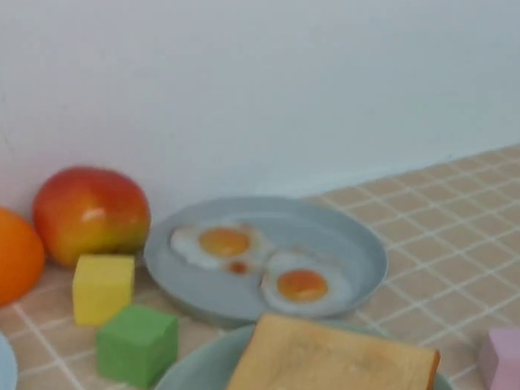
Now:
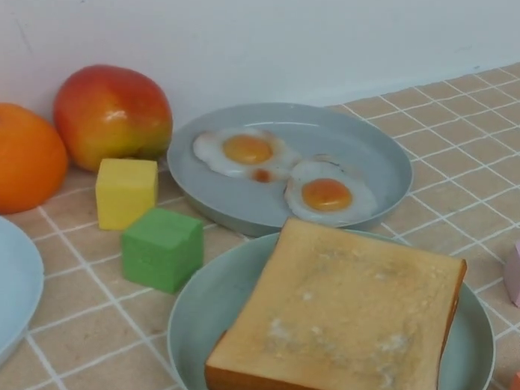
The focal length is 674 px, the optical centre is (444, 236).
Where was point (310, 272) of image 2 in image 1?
[285, 366]
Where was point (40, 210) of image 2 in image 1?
[15, 307]
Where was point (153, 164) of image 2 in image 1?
[130, 260]
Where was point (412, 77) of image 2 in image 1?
[387, 166]
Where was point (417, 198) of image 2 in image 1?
[392, 286]
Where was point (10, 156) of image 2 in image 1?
out of view
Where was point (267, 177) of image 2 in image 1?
[243, 269]
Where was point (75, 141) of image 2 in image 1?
[54, 239]
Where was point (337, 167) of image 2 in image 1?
[313, 257]
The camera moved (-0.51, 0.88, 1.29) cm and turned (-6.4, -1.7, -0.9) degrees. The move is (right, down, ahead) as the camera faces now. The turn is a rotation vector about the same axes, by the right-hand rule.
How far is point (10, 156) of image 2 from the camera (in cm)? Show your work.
Match in image 1: out of view, so can't triangulate
Estimated depth: about 42.6 cm
